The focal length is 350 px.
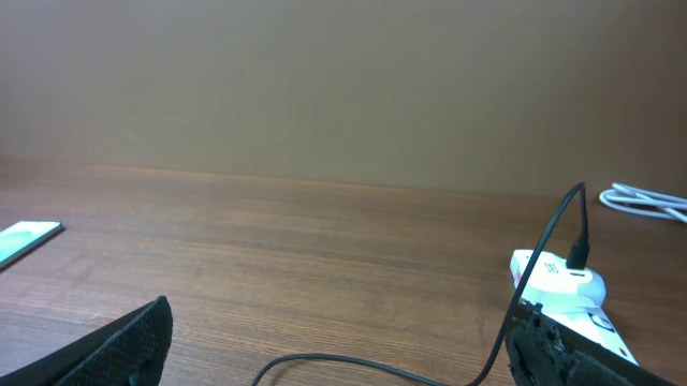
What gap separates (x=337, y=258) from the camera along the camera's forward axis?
1.421 ft

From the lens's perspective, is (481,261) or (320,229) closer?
(481,261)

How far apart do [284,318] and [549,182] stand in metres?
0.494

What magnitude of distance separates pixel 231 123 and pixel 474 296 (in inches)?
19.41

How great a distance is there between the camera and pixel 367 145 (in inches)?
23.94

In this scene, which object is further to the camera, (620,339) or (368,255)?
(368,255)

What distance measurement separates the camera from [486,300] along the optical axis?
368mm

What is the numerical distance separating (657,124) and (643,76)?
0.262ft

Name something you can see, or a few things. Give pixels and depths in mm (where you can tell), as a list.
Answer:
- socket [564,281]: 310 mm
- cable [354,360]

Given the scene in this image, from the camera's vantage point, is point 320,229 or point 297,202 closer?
point 320,229

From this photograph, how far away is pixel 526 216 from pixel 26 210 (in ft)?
2.560

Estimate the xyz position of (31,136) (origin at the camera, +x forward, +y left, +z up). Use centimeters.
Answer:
(73.0, 65.3, 11.8)

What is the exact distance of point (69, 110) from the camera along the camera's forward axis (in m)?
0.686

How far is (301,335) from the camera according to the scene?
324mm

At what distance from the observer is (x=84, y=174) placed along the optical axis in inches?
26.77

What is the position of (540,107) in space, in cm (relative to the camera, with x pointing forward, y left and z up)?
(53.5, -31.0, 13.1)

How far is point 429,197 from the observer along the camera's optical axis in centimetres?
59.1

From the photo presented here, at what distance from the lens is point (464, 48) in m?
0.518
